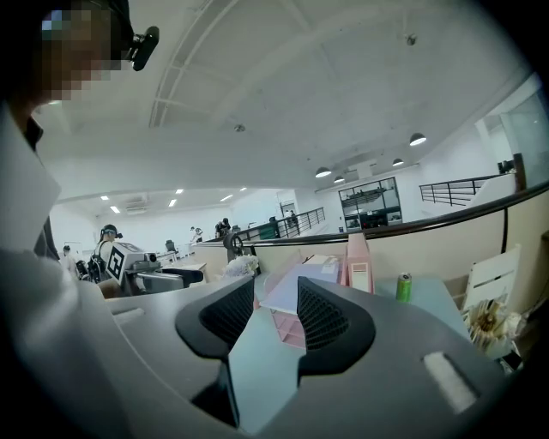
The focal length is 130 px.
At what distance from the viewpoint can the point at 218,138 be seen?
2.62 meters

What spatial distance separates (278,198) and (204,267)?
4512 mm

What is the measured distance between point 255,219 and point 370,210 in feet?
19.10

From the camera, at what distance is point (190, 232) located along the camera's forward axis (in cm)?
549.3

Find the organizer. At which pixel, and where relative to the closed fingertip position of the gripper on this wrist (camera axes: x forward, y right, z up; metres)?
[355,261], offset (0.187, 0.215, -0.070)

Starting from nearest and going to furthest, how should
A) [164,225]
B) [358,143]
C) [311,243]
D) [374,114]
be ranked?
[311,243]
[374,114]
[358,143]
[164,225]

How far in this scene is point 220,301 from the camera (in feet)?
0.20

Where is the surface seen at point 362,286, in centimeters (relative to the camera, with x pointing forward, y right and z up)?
(28.3, 23.4, -19.5)

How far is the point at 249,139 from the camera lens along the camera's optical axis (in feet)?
10.50

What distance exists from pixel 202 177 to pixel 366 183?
691.9cm

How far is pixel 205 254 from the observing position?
6.006 feet

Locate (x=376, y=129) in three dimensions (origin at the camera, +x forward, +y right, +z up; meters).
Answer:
(3.311, 3.477, 2.929)

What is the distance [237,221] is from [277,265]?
5.28 meters

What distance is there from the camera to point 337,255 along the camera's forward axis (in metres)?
0.53

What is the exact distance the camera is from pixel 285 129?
3158 millimetres

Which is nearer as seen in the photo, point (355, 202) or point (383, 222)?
point (383, 222)

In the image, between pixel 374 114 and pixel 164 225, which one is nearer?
pixel 374 114

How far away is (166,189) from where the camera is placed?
79.50 inches
